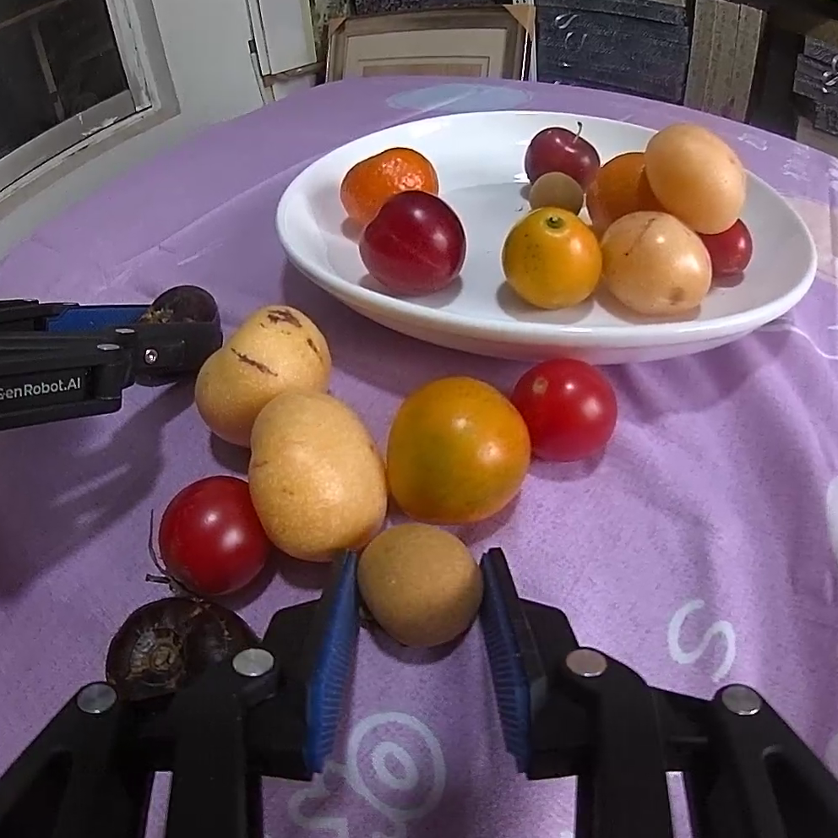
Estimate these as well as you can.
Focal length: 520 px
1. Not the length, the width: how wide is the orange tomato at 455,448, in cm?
3.6 cm
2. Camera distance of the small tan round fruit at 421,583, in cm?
11.1 cm
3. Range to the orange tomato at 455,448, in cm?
12.2 cm
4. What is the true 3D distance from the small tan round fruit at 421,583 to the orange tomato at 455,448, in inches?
1.3 in
